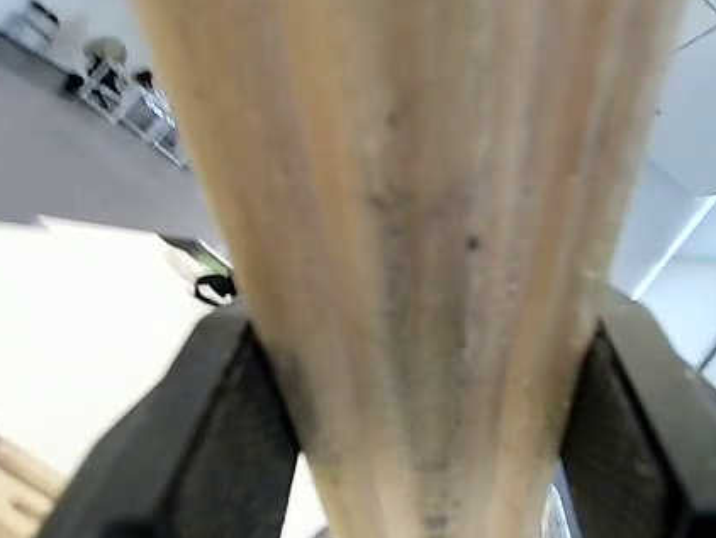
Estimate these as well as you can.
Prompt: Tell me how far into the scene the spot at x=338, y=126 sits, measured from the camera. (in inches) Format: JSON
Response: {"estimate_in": 2.0}

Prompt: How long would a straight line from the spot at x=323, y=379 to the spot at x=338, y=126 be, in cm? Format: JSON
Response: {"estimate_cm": 3.4}

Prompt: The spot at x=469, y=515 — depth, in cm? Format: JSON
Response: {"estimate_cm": 7.9}

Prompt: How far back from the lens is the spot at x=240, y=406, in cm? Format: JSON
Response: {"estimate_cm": 6.6}

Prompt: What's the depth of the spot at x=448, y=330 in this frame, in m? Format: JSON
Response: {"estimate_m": 0.060}

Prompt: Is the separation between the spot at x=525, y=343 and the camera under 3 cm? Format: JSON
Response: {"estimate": false}

